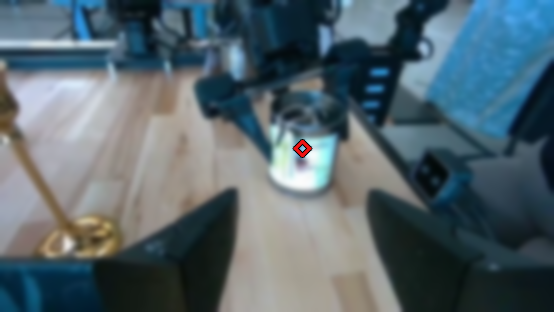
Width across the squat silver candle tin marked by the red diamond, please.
Approx. 7.0 centimetres
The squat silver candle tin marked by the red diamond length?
Approx. 11.3 centimetres
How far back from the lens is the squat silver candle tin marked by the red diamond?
Approx. 26.9 centimetres
